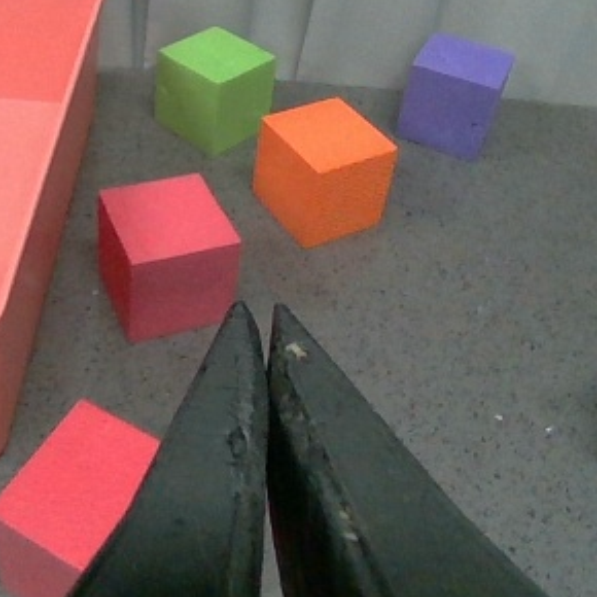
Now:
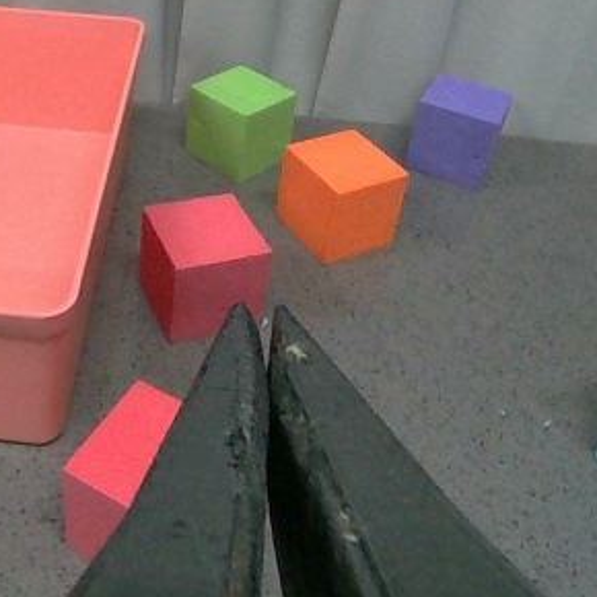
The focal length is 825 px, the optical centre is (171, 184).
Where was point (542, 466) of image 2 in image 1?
[543, 480]
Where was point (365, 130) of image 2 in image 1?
[352, 97]
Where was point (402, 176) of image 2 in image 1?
[390, 150]
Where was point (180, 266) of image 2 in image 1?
[136, 261]
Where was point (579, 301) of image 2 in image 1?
[585, 286]
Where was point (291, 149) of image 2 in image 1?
[267, 121]
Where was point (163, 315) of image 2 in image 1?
[122, 313]
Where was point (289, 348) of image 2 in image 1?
on the gripper
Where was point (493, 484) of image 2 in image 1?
[487, 503]
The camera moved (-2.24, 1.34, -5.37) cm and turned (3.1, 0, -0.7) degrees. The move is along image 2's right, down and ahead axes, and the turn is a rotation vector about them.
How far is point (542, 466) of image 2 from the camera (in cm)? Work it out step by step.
In image 1: (543, 480)
Lens distortion: small
Corrected for the turn = (543, 480) rotated by (-3.1, 0, 0.7) degrees = (547, 536)
Shift in y = 536 - 466 = 70 px
Pixels from centre = 536 - 184 = 352 px
Depth = (focal length * move down - pixels from centre * move ahead) / shift = (825 * 1.34 - 352 * (-5.37)) / 70 = (1105.5 - (-1890.24)) / 70 = 2995.74 / 70 = 42.8 cm
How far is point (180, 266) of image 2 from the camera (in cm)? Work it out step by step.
In image 1: (136, 261)
Lens distortion: small
Corrected for the turn = (136, 261) rotated by (-3.1, 0, 0.7) degrees = (135, 306)
Shift in x = 135 - 180 = -45 px
Pixels from centre = 135 - 171 = -36 px
Depth = (focal length * move right - pixels from centre * move ahead) / shift = (825 * (-2.24) - (-36) * (-5.37)) / (-45) = (-1848 - 193.32) / (-45) = -2041.32 / (-45) = 45.4 cm
